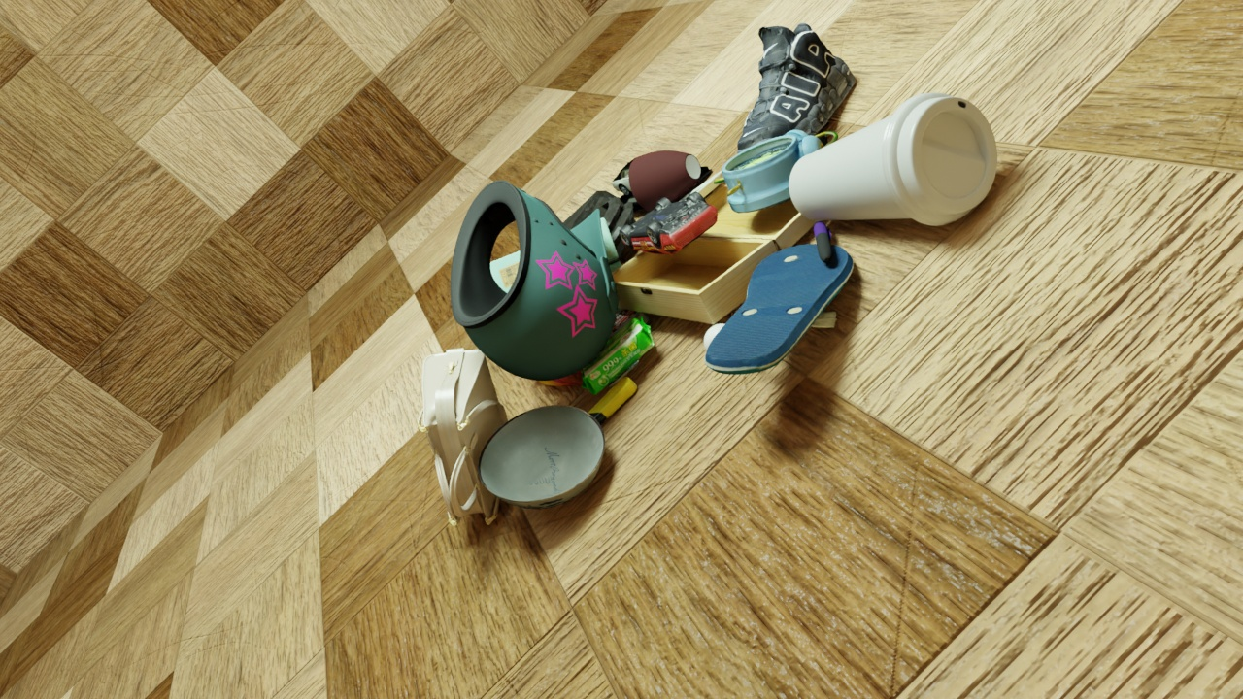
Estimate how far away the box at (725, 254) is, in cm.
116.0
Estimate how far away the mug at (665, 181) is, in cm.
132.8
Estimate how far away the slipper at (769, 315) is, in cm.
93.2
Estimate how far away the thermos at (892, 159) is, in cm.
96.8
